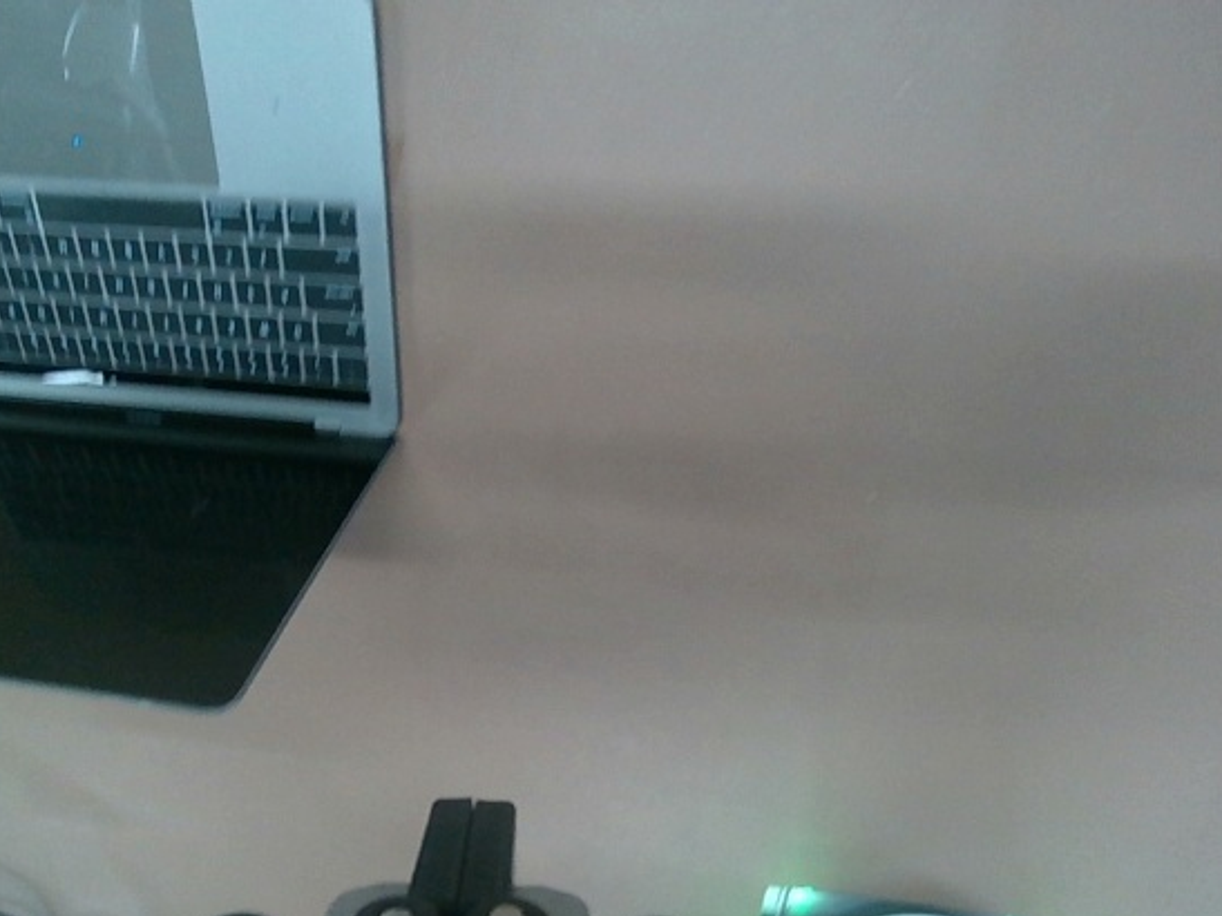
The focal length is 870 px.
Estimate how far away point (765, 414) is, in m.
0.440
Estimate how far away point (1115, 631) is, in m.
0.467
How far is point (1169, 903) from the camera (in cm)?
55.5
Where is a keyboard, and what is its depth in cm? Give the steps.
Pixel: (213, 291)
Endpoints: (113, 380), (121, 197)
Apparent span = √((121 - 113)² + (380 - 197)²) = 183 px
Physical span ≈ 10.2 cm
Distance from the camera = focal length · physical span / apparent span = 870 · 10.2 / 183 = 48.5 cm
